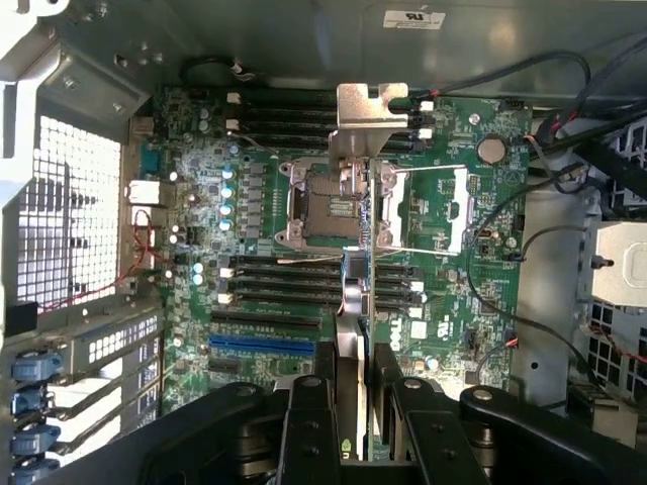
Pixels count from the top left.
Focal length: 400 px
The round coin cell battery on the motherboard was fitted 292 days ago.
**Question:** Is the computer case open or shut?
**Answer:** Open

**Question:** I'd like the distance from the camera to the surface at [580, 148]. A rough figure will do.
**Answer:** Approximately 31 cm.

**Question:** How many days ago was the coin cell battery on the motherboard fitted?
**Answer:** 292 days ago

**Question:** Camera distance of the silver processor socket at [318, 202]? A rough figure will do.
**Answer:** Looks like 32 cm.

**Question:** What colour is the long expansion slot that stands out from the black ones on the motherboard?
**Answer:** The long expansion slot is blue.

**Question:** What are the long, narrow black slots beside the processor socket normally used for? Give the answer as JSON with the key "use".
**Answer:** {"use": "holding memory (RAM) modules"}

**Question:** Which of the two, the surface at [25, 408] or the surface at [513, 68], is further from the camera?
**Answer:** The surface at [513, 68] is deeper.

